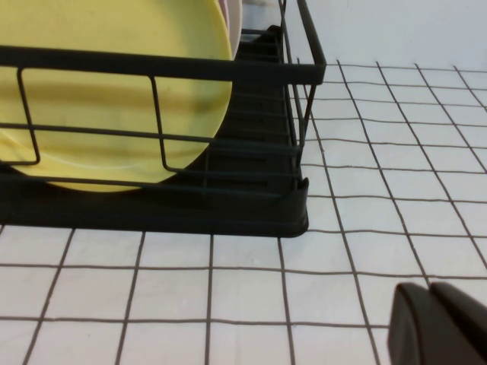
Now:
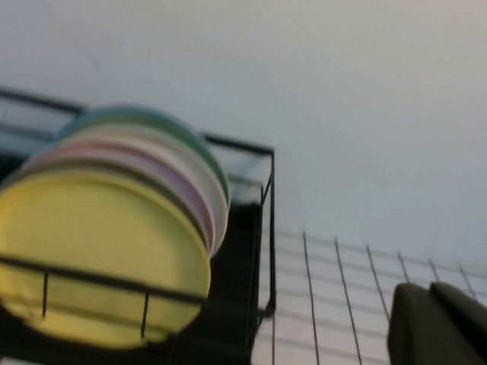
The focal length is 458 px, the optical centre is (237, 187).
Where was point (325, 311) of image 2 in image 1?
[380, 132]
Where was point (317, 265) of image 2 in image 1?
[361, 90]
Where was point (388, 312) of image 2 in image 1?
[456, 124]
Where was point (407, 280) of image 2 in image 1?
[470, 91]
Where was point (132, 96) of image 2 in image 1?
out of view
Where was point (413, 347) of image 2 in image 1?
on the gripper
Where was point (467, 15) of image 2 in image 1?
out of view
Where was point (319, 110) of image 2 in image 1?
out of view
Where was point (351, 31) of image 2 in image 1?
out of view
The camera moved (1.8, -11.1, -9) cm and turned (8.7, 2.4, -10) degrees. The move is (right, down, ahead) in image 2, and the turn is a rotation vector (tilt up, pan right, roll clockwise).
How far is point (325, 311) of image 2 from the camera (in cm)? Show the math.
In image 1: (380, 132)
Lens distortion: small
Corrected for the turn = (380, 132) rotated by (-8.7, -2.4, 10) degrees = (360, 225)
Disparity in y = 225 - 311 = -86 px
Pixels from centre = 225 - 187 = 38 px
Depth = (focal length · move down - pixels from centre · move ahead) / disparity = (458 · (-11.1) - 38 · (-9)) / (-86) = (-5083.8 - (-342)) / (-86) = -4741.8 / (-86) = 55.1 cm
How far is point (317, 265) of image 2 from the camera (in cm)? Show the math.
In image 1: (361, 90)
Lens distortion: small
Corrected for the turn = (361, 90) rotated by (-8.7, -2.4, 10) degrees = (347, 182)
Disparity in y = 182 - 265 = -83 px
Pixels from centre = 182 - 187 = -5 px
Depth = (focal length · move down - pixels from centre · move ahead) / disparity = (458 · (-11.1) - (-5) · (-9)) / (-83) = (-5083.8 - 45) / (-83) = -5128.8 / (-83) = 61.8 cm
